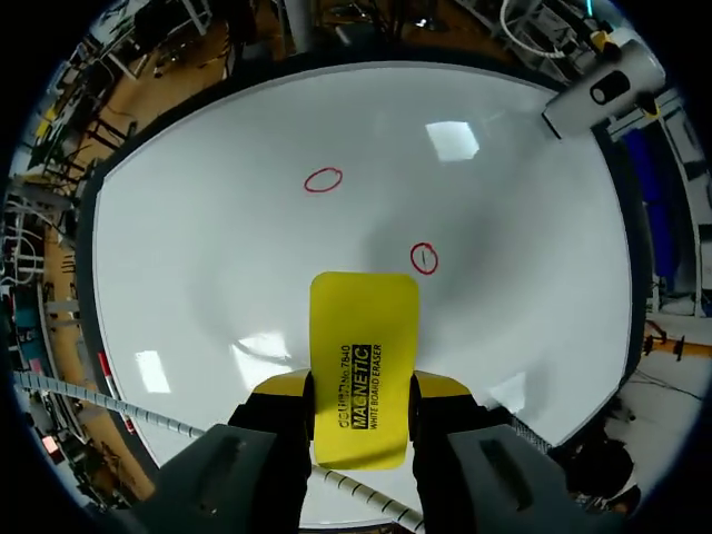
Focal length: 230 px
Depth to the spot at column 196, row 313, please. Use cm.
18.2
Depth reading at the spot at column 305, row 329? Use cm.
18.6
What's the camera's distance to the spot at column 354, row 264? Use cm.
19.0
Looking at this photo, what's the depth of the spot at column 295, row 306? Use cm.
18.6
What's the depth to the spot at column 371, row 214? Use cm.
19.1
